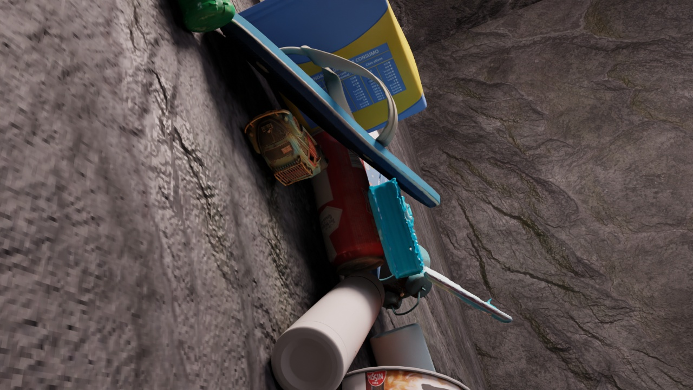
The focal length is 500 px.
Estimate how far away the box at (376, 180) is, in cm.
68.6
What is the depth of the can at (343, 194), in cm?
57.4
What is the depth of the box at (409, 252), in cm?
55.6
